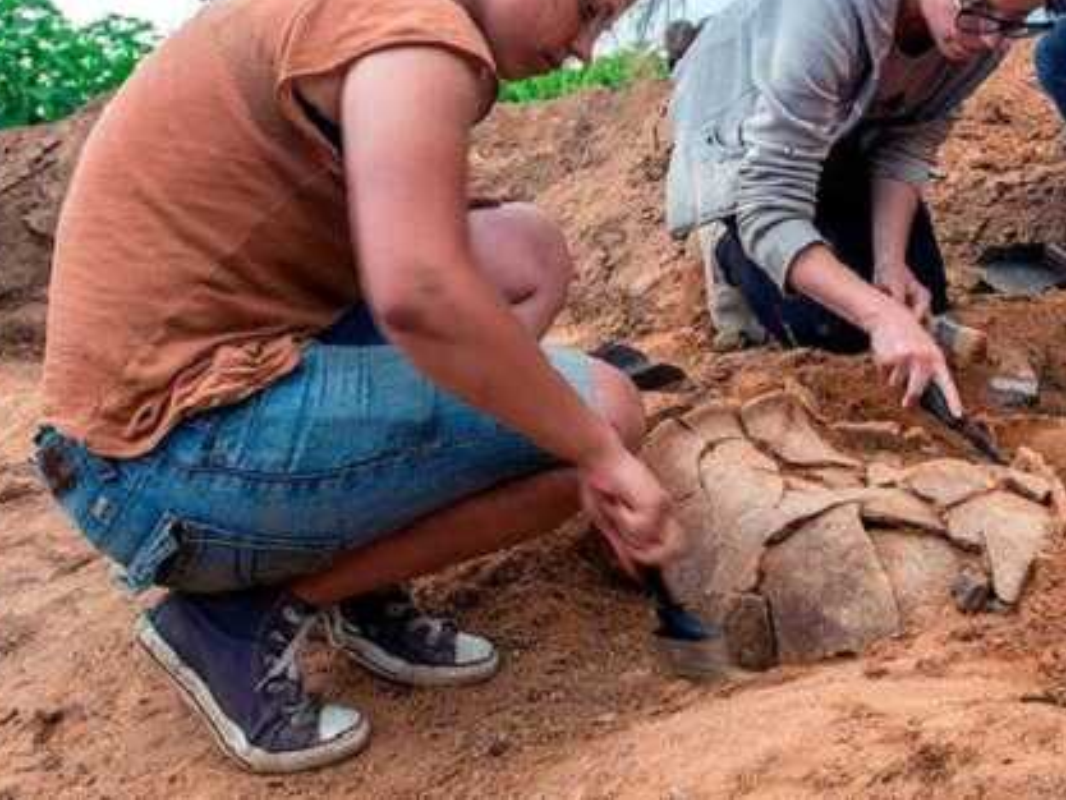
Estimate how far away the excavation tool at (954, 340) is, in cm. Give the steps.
Edge pixels: (928, 325), (984, 353)
True span across the line of sight ≈ 12.8 cm
Apparent span = √((984 − 928)² + (353 − 325)²) = 63 px
Focal length ≈ 1660 px
Depth = focal length × true span / apparent span = 1660 × 12.8 / 63 = 337.3 cm
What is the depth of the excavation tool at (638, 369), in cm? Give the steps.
Edge pixels: (593, 348), (677, 387)
True span across the line of sight ≈ 18.3 cm
Apparent span = √((677 − 593)² + (387 − 348)²) = 93 px
Depth = focal length × true span / apparent span = 1660 × 18.3 / 93 = 326.6 cm
